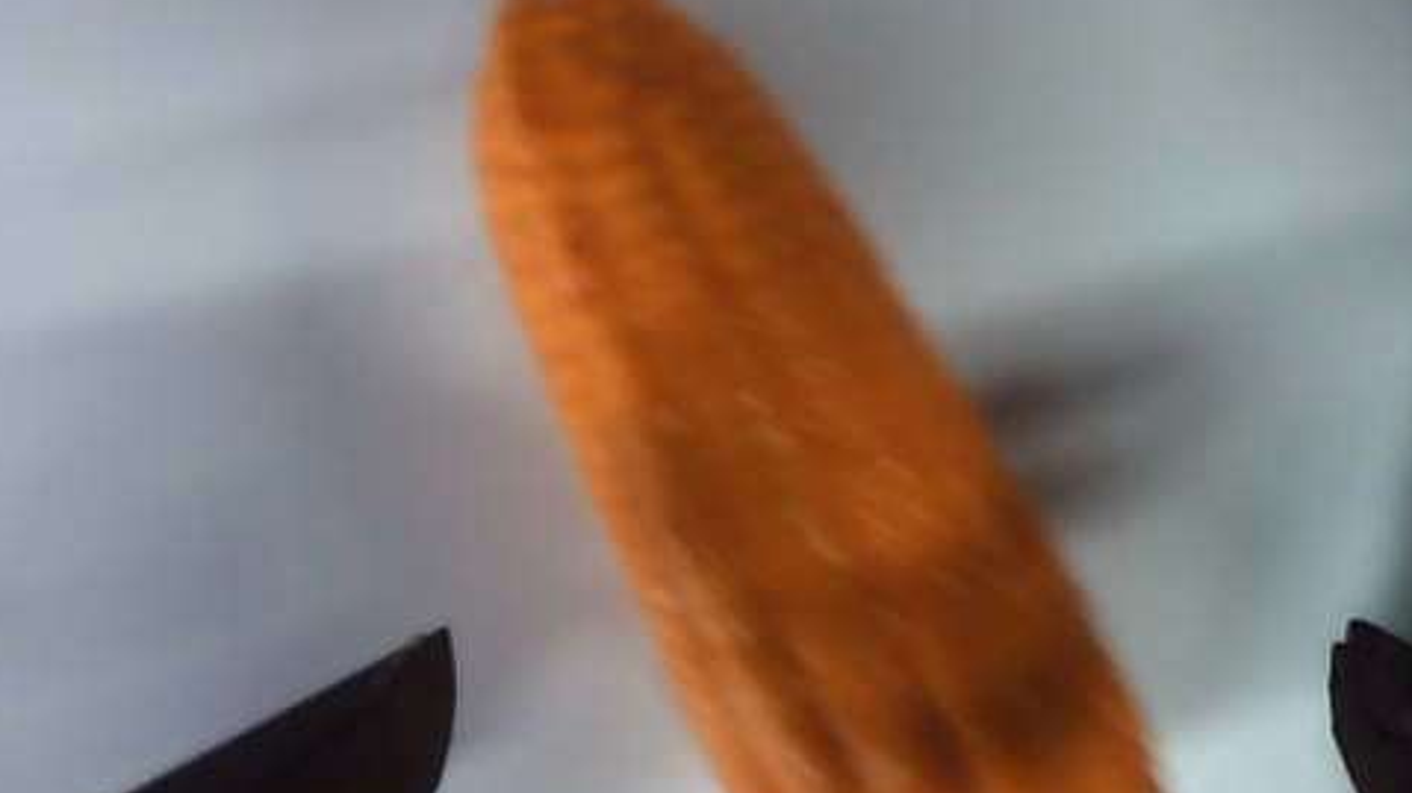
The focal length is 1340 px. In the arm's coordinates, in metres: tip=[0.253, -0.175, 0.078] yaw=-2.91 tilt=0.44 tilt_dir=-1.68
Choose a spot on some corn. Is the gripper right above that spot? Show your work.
Corn: pixel (820, 549)
Where the gripper would land: (833, 613)
Offset right in the image ≈ -0.008 m
Offset up in the image ≈ 0.012 m
Image right, in the arm's axes = (cos(yaw), sin(yaw)) = (cos(-2.91), sin(-2.91)) = (-0.973, -0.230)
Image up, in the arm's axes = (-sin(yaw), cos(yaw)) = (0.230, -0.973)
Move = offset right × image right + offset up × image up = -0.008 × (-0.973, -0.230) + 0.012 × (0.230, -0.973) = (0.011, -0.010) m
Goal = tip + move = (0.253, -0.175) + (0.011, -0.010) = (0.264, -0.185) m
Distance to move = √(0.011² + (-0.010)²) = 0.015 m
Lined up (within 0.02 m)? 0.015 < 0.02, so yes
